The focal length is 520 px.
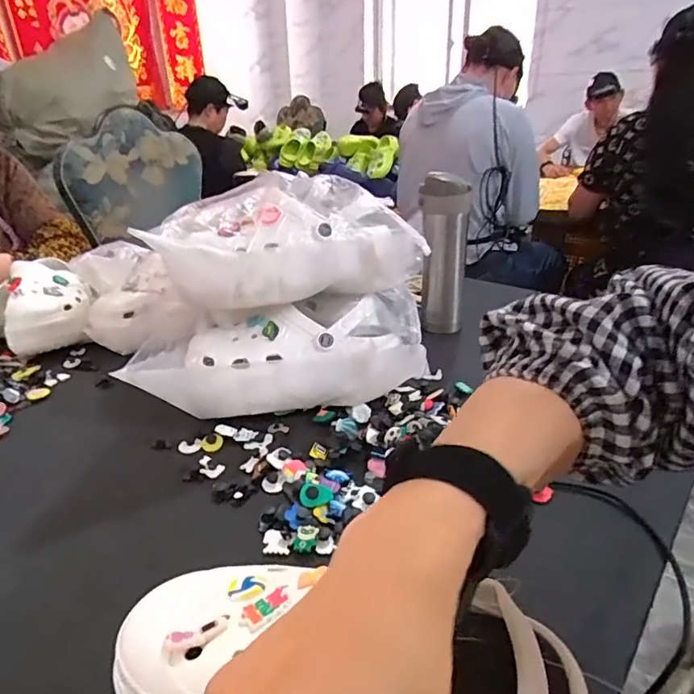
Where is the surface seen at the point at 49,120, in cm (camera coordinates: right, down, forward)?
(-133.0, -101.3, 230.3)

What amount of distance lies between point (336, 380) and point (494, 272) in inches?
44.72

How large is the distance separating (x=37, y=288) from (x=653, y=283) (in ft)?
2.54

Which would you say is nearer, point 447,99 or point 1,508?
point 1,508

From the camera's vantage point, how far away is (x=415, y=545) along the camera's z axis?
19.2 centimetres

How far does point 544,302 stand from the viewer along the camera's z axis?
0.30m

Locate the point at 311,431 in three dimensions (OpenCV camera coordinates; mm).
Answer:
(-39, 93, 567)

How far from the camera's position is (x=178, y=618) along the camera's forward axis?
27.8cm

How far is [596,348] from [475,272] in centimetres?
133.1

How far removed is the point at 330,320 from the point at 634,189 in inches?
49.20

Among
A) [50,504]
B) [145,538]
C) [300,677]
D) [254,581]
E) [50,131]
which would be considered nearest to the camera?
[300,677]

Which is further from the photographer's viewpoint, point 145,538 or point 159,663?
point 145,538

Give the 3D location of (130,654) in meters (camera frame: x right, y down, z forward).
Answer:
(-0.114, 0.162, 0.271)

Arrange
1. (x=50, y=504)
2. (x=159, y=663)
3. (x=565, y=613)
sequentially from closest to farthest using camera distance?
(x=159, y=663) → (x=565, y=613) → (x=50, y=504)

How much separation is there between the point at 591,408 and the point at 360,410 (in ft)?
1.17

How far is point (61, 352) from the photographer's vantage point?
0.76 m

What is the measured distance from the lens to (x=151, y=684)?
25.6 cm

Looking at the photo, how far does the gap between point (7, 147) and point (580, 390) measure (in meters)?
2.86

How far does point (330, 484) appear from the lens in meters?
0.47

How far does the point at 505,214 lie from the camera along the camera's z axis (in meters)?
1.58

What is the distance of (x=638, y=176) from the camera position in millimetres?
1460

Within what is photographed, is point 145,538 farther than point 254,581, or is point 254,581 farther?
point 145,538

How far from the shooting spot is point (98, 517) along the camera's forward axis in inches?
19.21
